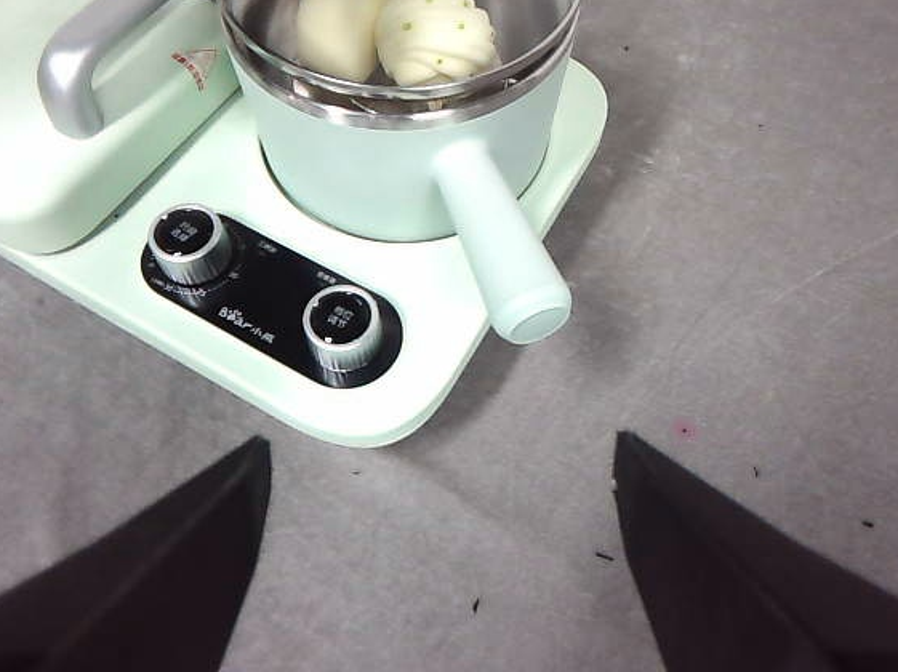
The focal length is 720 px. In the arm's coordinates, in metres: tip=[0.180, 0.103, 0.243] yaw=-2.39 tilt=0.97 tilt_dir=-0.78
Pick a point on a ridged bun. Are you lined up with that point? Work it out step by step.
Ridged bun: at (437, 36)
Where the gripper would land if lowered straight down: (461, 655)
Error right in the picture ≈ -0.006 m
Error up in the picture ≈ 0.228 m
Picture right, in the arm's axes = (cos(yaw), sin(yaw)) = (cos(-2.39), sin(-2.39)) = (-0.731, -0.683)
Picture up, in the arm's axes = (-sin(yaw), cos(yaw)) = (0.683, -0.731)
Move = error right · picture right + error up · picture up = -0.006 · (-0.731, -0.683) + 0.228 · (0.683, -0.731) = (0.160, -0.163) m
New position = tip + move = (0.180, 0.103) + (0.160, -0.163) = (0.340, -0.060) m
Length of the move = √(0.160² + (-0.163)²) = 0.228 m
Lined up (within 0.02 m)? 0.228 ≥ 0.02, so no
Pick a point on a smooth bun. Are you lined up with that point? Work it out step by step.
Smooth bun: at (336, 13)
Where the gripper would land if lowered straight down: (461, 655)
Error right in the picture ≈ -0.053 m
Error up in the picture ≈ 0.247 m
Picture right, in the arm's axes = (cos(yaw), sin(yaw)) = (cos(-2.39), sin(-2.39)) = (-0.731, -0.683)
Picture up, in the arm's axes = (-sin(yaw), cos(yaw)) = (0.683, -0.731)
Move = error right · picture right + error up · picture up = -0.053 · (-0.731, -0.683) + 0.247 · (0.683, -0.731) = (0.207, -0.144) m
New position = tip + move = (0.180, 0.103) + (0.207, -0.144) = (0.387, -0.041) m
Length of the move = √(0.207² + (-0.144)²) = 0.252 m
Lined up (within 0.02 m)? 0.252 ≥ 0.02, so no
